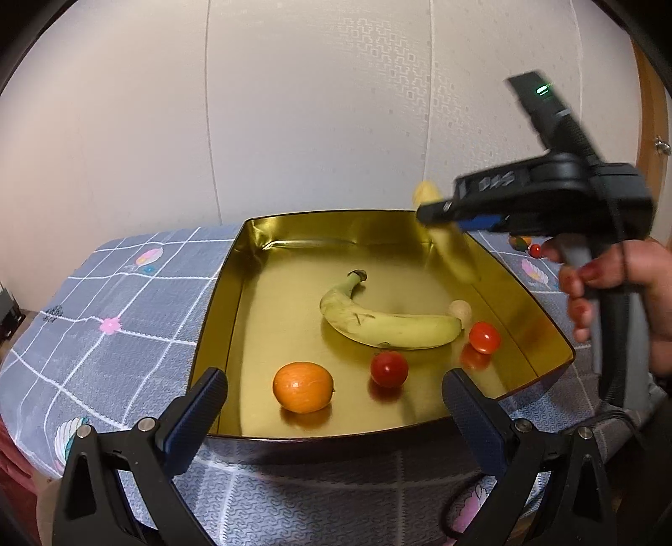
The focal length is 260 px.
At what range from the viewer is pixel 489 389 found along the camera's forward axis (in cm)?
17.6

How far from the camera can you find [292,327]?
236 millimetres

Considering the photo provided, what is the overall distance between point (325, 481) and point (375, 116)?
48.3 cm

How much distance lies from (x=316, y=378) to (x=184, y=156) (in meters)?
0.487

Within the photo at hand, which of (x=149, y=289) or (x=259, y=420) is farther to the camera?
(x=149, y=289)

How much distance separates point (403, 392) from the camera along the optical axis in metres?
0.182

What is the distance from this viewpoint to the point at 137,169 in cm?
39.1

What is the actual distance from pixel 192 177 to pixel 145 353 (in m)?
0.376

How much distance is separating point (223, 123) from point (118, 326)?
0.376m

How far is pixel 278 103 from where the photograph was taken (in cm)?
34.7

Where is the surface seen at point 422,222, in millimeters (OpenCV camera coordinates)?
(71, -56, 194)

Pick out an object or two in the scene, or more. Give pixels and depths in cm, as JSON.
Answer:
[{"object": "tomatoes", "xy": [389, 368], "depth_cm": 17.5}, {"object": "tray", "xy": [235, 303], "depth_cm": 25.2}, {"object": "cloth", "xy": [118, 303], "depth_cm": 25.7}]

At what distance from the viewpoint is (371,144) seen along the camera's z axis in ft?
1.292

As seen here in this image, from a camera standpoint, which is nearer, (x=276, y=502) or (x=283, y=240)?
(x=276, y=502)

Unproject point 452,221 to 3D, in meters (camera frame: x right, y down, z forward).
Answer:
(0.086, -0.051, 0.169)

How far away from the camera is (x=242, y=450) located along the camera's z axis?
0.371ft

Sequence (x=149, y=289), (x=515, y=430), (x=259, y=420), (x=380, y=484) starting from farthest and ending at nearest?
1. (x=149, y=289)
2. (x=259, y=420)
3. (x=380, y=484)
4. (x=515, y=430)

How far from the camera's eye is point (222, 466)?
13.0 cm
